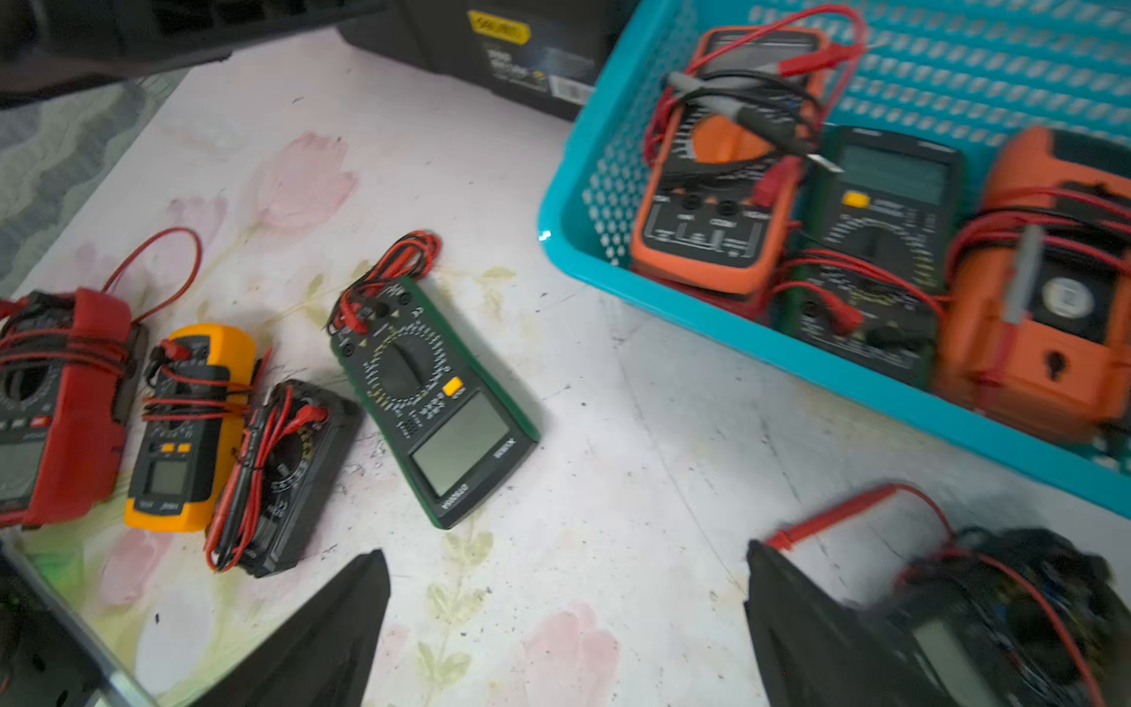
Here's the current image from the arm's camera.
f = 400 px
* **the green multimeter at column 436, row 398 length estimate:** 155 mm
* **basket pixel:** column 612, row 278
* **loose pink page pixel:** not in view
